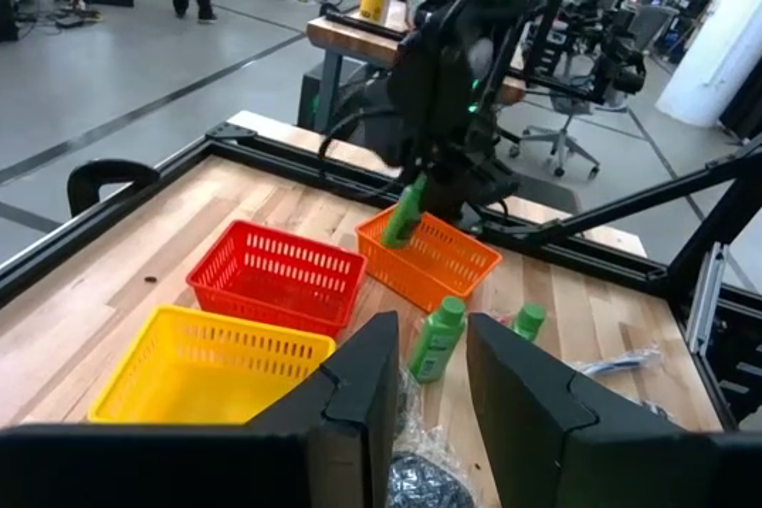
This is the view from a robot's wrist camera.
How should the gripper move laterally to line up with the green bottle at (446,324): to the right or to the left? right
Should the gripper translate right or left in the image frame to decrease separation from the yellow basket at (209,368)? left
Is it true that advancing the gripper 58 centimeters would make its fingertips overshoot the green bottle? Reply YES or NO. YES
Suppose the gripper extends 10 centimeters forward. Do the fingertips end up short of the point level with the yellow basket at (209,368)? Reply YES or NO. YES
